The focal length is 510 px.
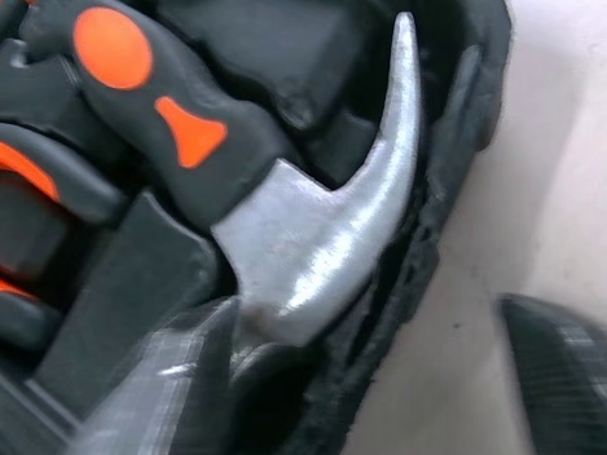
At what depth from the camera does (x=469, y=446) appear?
0.316 ft

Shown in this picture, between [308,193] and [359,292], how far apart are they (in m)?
0.023

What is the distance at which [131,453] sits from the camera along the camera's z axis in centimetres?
5.9

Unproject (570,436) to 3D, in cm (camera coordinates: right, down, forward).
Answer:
(3.9, 3.0, 7.1)

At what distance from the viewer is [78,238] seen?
13.8 cm

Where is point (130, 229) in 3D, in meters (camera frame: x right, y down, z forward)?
(-0.043, 0.001, 0.127)

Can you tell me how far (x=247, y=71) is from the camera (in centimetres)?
12.5

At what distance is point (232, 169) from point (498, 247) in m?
0.061

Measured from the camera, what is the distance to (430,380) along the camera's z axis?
0.341ft

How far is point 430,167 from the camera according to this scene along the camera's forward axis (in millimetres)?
100

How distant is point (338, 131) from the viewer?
11.8 cm

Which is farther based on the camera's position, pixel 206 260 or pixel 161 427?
pixel 206 260

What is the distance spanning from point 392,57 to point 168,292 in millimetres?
71

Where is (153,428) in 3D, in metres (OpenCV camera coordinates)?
(-0.018, 0.025, 0.062)

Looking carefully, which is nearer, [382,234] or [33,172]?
[382,234]

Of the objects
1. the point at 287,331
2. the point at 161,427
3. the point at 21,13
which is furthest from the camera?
the point at 21,13

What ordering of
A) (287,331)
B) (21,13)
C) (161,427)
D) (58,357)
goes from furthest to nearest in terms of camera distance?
(21,13), (58,357), (287,331), (161,427)

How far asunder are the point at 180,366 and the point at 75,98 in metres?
0.099

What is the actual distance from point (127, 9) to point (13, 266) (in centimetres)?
7.6

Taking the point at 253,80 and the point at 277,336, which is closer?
the point at 277,336

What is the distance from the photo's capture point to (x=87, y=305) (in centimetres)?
12.5

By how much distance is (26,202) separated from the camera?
0.470 feet

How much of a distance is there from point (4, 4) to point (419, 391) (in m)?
0.173
